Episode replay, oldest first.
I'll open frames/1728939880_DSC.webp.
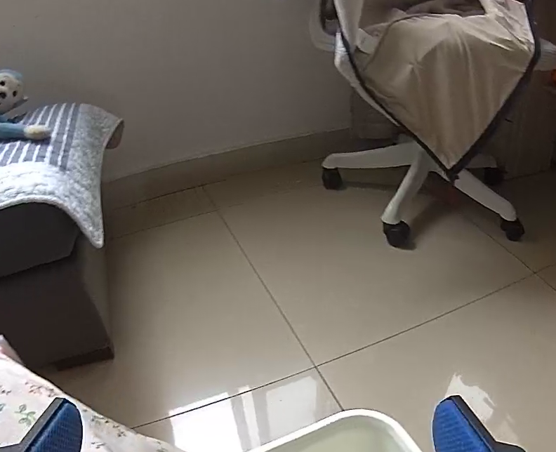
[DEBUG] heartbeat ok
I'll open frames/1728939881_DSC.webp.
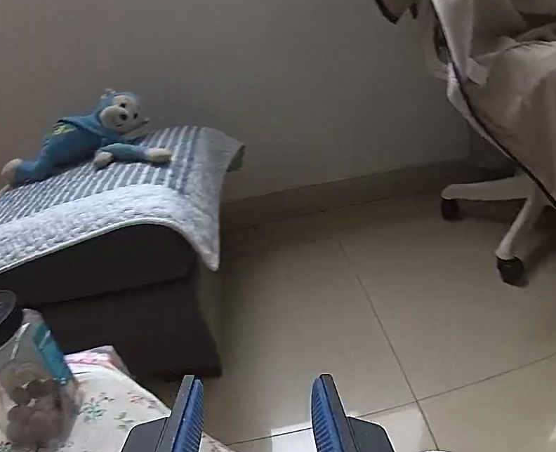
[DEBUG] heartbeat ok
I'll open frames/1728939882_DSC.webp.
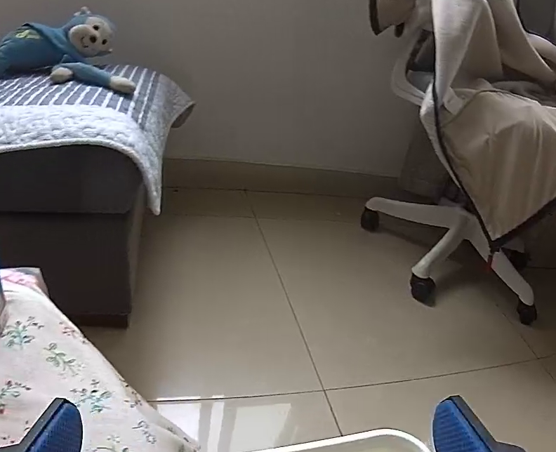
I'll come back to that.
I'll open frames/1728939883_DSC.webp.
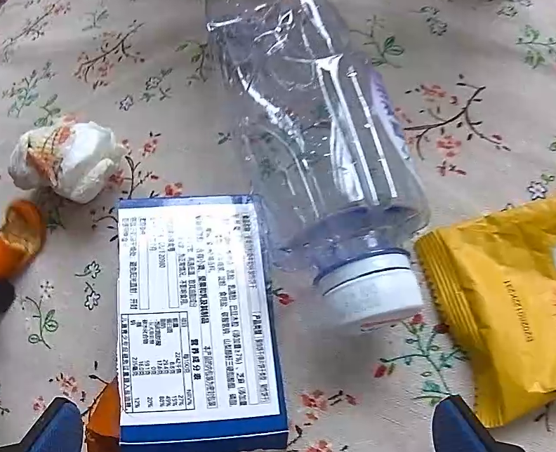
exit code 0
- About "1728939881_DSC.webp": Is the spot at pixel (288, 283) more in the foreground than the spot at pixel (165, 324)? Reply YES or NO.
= NO
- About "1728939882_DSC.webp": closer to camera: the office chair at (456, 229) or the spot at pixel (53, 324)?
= spot at pixel (53, 324)
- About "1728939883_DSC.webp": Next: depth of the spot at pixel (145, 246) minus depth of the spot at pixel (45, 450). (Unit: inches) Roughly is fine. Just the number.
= 3
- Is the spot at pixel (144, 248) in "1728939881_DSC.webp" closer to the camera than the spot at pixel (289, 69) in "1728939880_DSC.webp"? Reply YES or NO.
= YES
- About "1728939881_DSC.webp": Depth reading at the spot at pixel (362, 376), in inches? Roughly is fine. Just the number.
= 29
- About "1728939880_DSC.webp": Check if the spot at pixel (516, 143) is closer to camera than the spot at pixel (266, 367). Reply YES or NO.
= NO
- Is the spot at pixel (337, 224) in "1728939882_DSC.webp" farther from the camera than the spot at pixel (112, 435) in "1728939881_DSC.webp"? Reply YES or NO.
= YES
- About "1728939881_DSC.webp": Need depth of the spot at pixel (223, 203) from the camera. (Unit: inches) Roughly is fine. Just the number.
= 51
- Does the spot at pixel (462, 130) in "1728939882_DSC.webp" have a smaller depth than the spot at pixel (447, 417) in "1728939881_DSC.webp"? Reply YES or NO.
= NO
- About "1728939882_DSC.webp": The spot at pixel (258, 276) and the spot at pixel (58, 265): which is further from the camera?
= spot at pixel (258, 276)
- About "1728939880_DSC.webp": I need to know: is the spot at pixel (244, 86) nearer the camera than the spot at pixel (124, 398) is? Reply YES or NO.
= NO
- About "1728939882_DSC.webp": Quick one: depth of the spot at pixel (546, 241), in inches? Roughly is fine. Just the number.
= 50
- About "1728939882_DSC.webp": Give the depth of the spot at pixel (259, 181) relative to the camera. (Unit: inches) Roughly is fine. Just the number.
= 52
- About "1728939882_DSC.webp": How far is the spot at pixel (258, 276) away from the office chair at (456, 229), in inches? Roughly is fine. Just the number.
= 21
